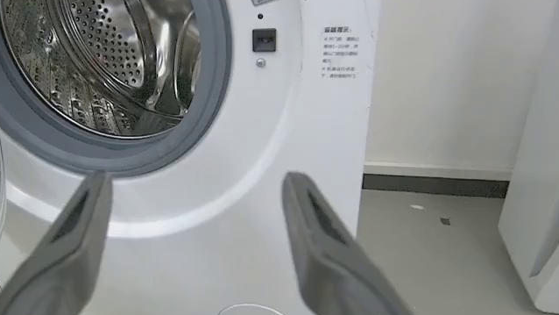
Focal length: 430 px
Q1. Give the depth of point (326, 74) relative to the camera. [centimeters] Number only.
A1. 40.4

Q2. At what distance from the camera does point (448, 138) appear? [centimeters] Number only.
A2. 97.1

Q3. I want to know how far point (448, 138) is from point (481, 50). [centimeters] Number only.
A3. 18.3

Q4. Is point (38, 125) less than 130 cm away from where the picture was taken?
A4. Yes.

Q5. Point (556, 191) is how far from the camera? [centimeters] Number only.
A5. 68.8

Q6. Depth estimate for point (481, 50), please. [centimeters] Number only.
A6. 88.3

